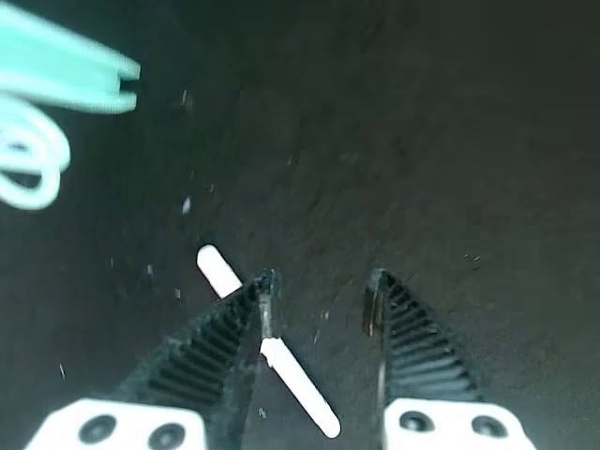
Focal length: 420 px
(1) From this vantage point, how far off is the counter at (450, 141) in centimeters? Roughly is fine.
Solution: about 25 cm
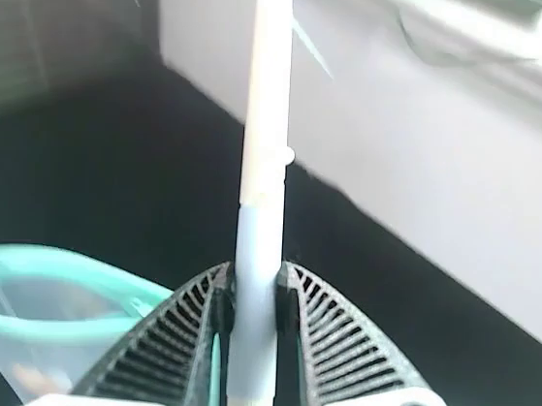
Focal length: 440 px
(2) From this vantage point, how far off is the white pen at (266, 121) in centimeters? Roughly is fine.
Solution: about 14 cm
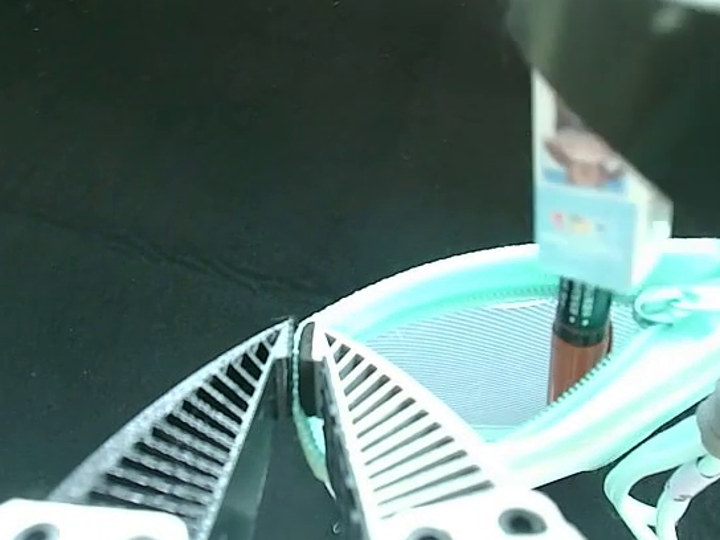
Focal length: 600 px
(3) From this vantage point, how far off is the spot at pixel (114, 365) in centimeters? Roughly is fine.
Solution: about 39 cm
